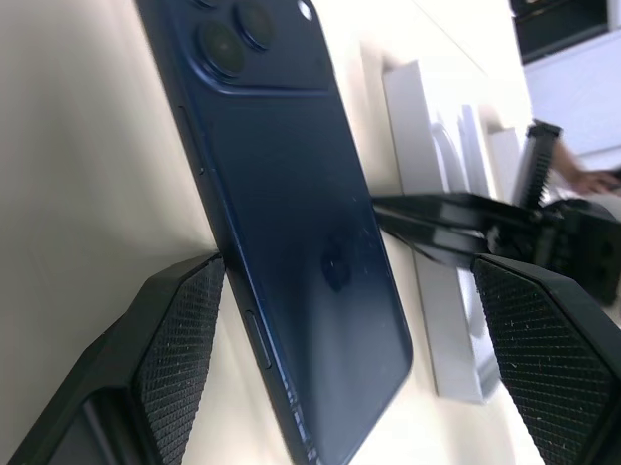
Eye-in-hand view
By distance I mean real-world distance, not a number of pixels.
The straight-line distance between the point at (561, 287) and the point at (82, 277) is 9.2 cm.
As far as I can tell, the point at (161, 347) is 6.5 cm from the camera.
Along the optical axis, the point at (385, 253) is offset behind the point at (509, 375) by 8.1 cm.
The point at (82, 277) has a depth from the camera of 7.8 cm.
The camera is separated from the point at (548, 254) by 16.3 cm.
